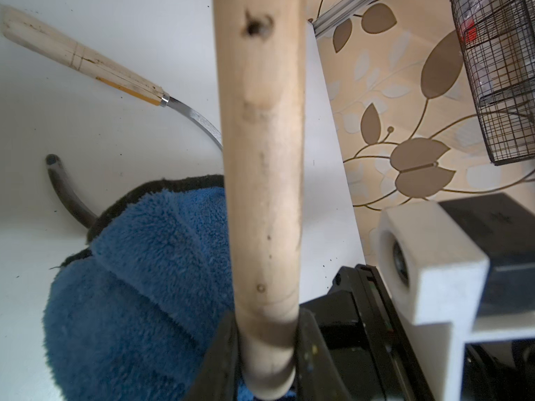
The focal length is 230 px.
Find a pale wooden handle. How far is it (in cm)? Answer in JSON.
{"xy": [260, 15], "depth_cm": 4.5}
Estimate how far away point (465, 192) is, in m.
0.580
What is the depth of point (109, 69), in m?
0.239
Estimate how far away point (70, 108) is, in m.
0.224
